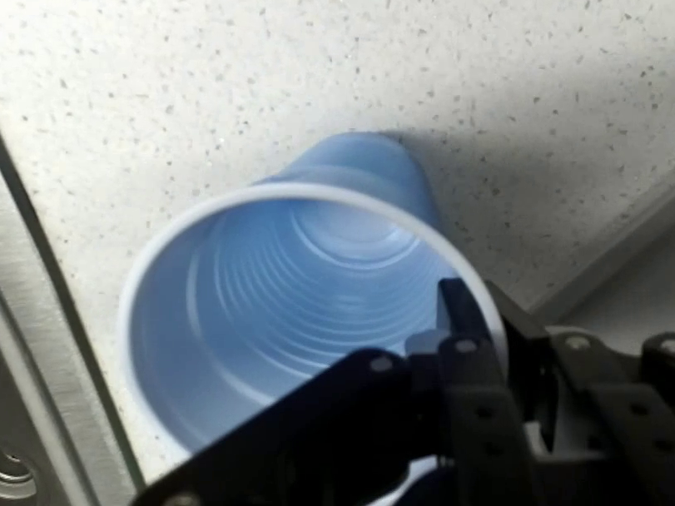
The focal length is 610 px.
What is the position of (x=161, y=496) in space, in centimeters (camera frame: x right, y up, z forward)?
(-2.6, -3.6, 9.0)

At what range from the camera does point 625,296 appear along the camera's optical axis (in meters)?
0.27

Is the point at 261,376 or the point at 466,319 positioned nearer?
the point at 466,319

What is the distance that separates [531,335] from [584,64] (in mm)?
154

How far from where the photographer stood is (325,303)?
0.741 ft

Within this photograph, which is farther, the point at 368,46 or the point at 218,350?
the point at 368,46

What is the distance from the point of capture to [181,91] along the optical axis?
0.26 metres

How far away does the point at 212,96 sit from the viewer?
0.26 meters

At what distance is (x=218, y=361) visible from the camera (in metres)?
0.18

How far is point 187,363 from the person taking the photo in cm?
17.3

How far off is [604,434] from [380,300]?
0.14 metres

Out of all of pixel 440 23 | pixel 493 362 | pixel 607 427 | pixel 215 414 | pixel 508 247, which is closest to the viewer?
pixel 607 427

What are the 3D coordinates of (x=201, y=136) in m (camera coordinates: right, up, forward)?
(-0.058, 0.050, 0.263)

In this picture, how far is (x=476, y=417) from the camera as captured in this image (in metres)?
0.10

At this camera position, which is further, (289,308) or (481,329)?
(289,308)

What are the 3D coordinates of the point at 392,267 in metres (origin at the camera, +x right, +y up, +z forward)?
(0.022, -0.006, 0.243)

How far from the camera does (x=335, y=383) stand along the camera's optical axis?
11.4 centimetres

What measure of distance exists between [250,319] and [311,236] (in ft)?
0.18

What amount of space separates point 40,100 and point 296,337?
6.12 inches

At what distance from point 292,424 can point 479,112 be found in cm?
18.4

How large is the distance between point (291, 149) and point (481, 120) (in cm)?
8.1

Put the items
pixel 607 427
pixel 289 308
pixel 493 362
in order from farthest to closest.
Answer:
1. pixel 289 308
2. pixel 493 362
3. pixel 607 427

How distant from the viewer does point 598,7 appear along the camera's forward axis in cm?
23.2
